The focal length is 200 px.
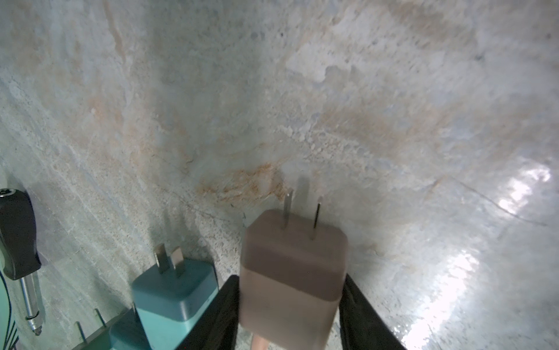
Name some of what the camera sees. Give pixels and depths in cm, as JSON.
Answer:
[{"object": "plug", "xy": [293, 273], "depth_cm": 7.2}]

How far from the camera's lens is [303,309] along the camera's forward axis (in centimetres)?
7.2

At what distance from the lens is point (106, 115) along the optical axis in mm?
125

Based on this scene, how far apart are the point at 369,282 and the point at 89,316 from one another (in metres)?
0.268

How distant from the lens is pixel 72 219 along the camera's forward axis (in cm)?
16.5

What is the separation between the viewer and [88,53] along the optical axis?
118mm

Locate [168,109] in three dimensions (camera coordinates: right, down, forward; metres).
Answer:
(-0.065, -0.032, 0.107)

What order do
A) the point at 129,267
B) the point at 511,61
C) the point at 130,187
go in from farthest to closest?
the point at 129,267 → the point at 130,187 → the point at 511,61

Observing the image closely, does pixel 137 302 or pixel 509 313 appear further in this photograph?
pixel 137 302

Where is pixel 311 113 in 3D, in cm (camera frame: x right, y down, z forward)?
(1.0, -2.3, 8.3)

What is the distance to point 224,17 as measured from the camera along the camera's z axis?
87 millimetres

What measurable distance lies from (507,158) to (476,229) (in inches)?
1.01

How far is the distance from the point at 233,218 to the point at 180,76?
0.244 feet

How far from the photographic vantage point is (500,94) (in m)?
0.063

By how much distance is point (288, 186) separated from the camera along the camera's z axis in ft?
0.308

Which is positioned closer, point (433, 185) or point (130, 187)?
point (433, 185)

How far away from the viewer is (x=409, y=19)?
0.217ft

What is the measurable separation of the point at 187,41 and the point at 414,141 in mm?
110
